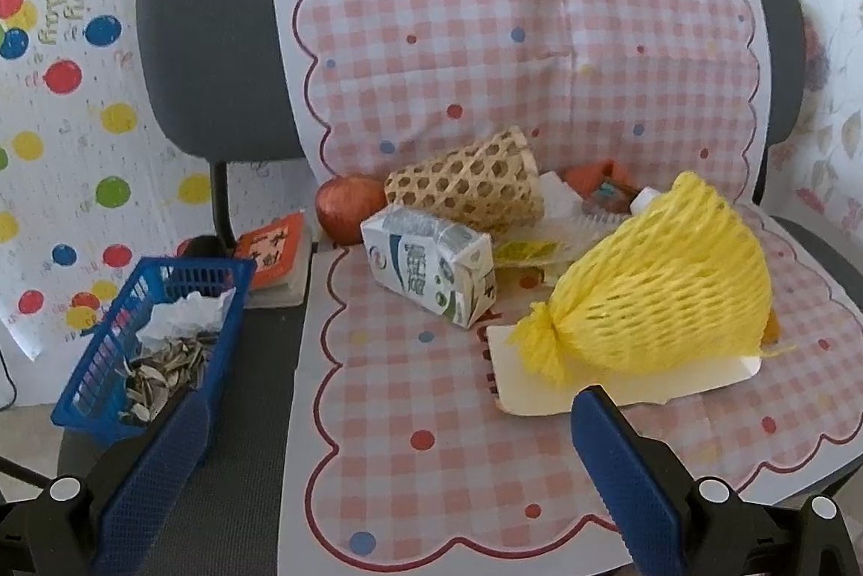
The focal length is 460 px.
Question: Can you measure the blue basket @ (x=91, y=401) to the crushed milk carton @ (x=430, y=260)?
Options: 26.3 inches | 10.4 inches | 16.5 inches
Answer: 10.4 inches

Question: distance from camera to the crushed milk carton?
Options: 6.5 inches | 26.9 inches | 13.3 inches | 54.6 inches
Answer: 13.3 inches

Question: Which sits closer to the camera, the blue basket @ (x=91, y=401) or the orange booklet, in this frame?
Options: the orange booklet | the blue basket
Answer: the blue basket

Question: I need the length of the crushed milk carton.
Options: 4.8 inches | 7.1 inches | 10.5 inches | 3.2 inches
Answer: 4.8 inches

